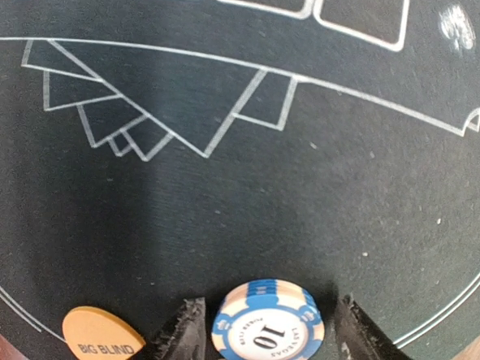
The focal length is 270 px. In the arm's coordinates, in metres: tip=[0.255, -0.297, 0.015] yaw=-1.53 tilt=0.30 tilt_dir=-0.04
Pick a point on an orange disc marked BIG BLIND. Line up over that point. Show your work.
Orange disc marked BIG BLIND: at (96, 335)
Going straight down, the gripper lands at: (270, 312)
Offset right in the picture ≈ -0.080 m
Offset up in the picture ≈ -0.021 m
Picture right, in the arm's axes = (cos(yaw), sin(yaw)) = (cos(-1.53), sin(-1.53)) = (0.041, -0.999)
Picture up, in the arm's axes = (-sin(yaw), cos(yaw)) = (0.999, 0.041)
Move = offset right * picture right + offset up * picture up = -0.080 * (0.041, -0.999) + (-0.021) * (0.999, 0.041) = (-0.024, 0.079) m
Target = tip + move = (0.255, -0.297) + (-0.024, 0.079) = (0.231, -0.218) m
Length of the move = sqrt((-0.024)^2 + 0.079^2) = 0.083 m
Lined up before the move (within 0.02 m)? 0.083 >= 0.02, so no
